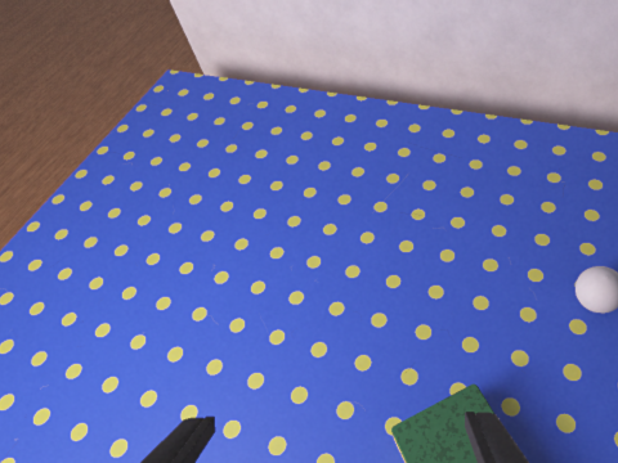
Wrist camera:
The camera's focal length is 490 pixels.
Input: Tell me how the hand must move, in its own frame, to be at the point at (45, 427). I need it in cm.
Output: left 27.4 centimeters, down 15.1 centimeters, forward 28.6 centimeters
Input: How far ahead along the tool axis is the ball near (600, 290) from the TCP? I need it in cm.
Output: 27.8 centimeters
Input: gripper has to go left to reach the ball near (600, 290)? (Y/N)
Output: N
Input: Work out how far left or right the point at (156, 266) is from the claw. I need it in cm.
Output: left 22.0 centimeters
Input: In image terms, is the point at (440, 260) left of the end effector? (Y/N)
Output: N
